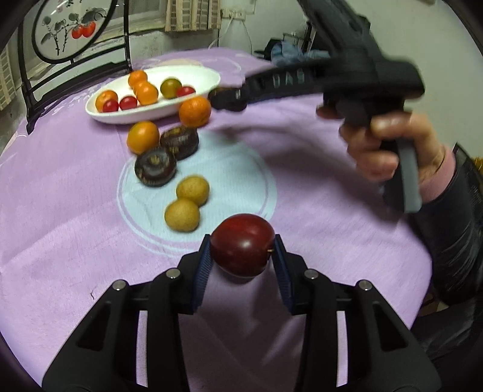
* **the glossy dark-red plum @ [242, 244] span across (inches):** 1.5
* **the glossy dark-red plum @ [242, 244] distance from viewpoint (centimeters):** 10.1
